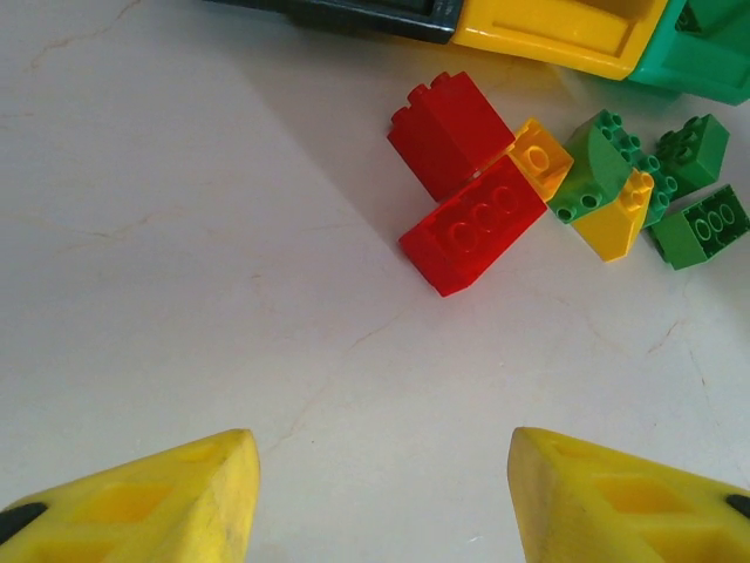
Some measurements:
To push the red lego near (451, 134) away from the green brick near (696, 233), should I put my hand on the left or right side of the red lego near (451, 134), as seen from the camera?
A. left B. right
B

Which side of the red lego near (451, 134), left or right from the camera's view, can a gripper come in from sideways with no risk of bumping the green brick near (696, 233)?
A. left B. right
A

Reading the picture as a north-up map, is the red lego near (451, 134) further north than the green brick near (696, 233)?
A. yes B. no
A

